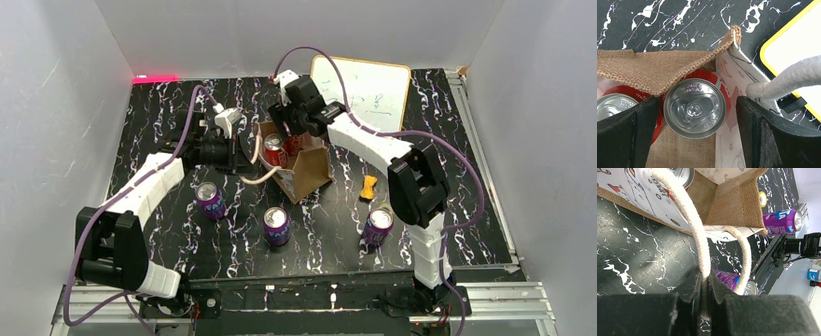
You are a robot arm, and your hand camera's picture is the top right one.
fingertip-to-red soda can @ 697,108 distance - 0.8 cm
